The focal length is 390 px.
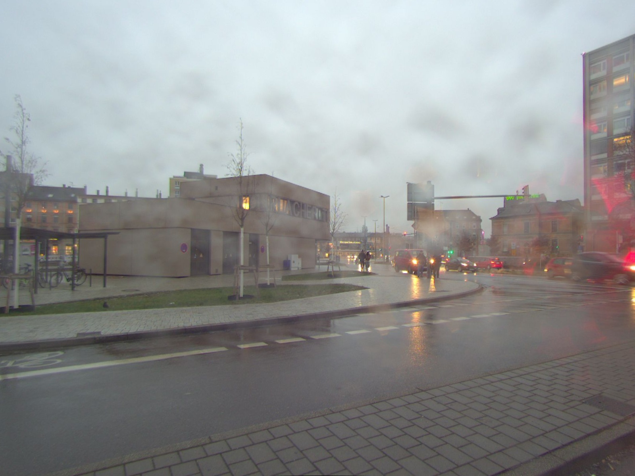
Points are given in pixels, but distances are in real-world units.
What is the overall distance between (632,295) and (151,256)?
2994 centimetres

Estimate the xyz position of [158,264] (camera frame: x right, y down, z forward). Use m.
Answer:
(-9.48, 1.55, 23.50)

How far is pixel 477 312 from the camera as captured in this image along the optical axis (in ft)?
29.7

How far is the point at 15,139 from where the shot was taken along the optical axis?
36.4 ft

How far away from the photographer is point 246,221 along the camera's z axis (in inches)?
1153

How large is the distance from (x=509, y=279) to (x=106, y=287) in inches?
2208

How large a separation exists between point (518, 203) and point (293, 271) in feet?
144

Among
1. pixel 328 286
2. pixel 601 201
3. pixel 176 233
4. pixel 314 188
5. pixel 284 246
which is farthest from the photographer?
pixel 601 201

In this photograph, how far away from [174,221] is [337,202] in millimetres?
10438

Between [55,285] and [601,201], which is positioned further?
[601,201]

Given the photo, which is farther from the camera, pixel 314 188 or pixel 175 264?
pixel 314 188

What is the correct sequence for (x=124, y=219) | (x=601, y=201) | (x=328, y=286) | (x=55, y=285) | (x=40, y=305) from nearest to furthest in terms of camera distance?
(x=40, y=305) < (x=328, y=286) < (x=55, y=285) < (x=124, y=219) < (x=601, y=201)

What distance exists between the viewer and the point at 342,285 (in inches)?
689

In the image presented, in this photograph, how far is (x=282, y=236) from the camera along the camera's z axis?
33.9 m

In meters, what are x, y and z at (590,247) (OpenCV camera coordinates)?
(42.80, 1.49, 60.49)

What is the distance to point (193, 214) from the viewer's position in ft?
78.4

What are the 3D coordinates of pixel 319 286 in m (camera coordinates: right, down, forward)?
(0.07, 2.02, 16.76)

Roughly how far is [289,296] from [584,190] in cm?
7872

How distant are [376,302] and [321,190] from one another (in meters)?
31.4

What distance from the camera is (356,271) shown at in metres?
28.3

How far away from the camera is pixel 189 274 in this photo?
23259 mm

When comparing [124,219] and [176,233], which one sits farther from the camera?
[124,219]

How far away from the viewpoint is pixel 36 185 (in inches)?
452
